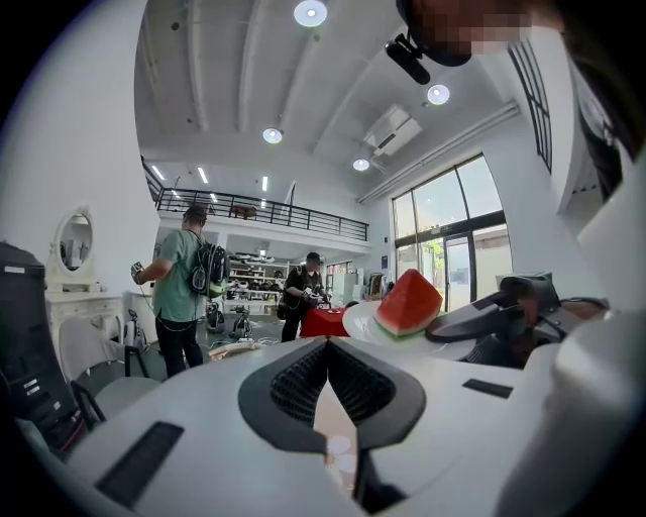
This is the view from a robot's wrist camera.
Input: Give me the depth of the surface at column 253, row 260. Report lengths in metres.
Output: 4.379m
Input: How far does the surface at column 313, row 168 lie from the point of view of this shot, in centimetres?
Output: 548.6cm
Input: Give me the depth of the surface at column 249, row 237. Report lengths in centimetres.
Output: 448.7cm
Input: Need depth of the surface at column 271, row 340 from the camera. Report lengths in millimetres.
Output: 2470mm
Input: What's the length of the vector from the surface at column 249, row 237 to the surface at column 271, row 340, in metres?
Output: 3.274m
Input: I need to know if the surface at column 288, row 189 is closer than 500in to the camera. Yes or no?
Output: Yes
